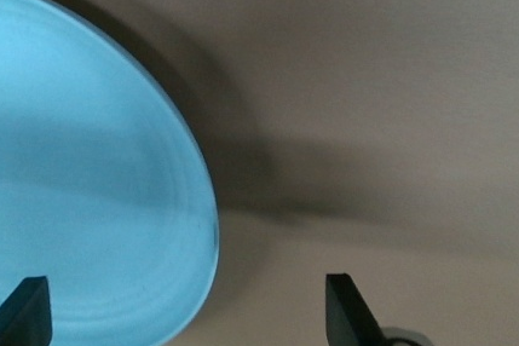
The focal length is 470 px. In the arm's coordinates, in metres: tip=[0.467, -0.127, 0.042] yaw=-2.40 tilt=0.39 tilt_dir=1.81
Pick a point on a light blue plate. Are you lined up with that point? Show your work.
Light blue plate: at (6, 150)
Going straight down, the gripper lands at: (210, 214)
Error right in the picture: about -0.096 m
Error up in the picture: about 0.018 m
Picture right, in the arm's axes = (cos(yaw), sin(yaw)) = (cos(-2.40), sin(-2.40)) = (-0.737, -0.675)
Picture up, in the arm's axes = (-sin(yaw), cos(yaw)) = (0.675, -0.737)
Move = error right * picture right + error up * picture up = -0.096 * (-0.737, -0.675) + 0.018 * (0.675, -0.737) = (0.083, 0.052) m
New position = tip + move = (0.467, -0.127) + (0.083, 0.052) = (0.550, -0.075) m
Length of the move = sqrt(0.083^2 + 0.052^2) = 0.098 m
Lined up (within 0.02 m)? 0.098 >= 0.02, so no
